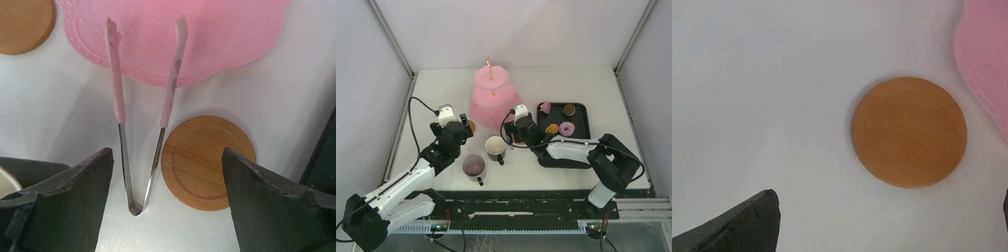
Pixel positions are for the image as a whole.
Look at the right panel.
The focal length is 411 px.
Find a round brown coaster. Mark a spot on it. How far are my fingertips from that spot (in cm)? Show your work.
Where the fingertips would meet: at (892, 198), depth ≈ 14.9 cm
Round brown coaster: at (909, 131), depth ≈ 31.6 cm
Forward = object depth - fingertip depth = 31.6 - 14.9 = 16.7 cm
Right of the fingertips ≈ 1.1 cm
Down from the fingertips ≈ -3.2 cm
Distance = sqrt(forward^2 + right^2 + down^2) = sqrt(16.7^2 + 1.1^2 + (-3.2)^2) = 17.0 cm
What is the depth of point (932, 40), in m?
0.349
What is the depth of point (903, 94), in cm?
32.5
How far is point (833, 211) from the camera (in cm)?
29.8
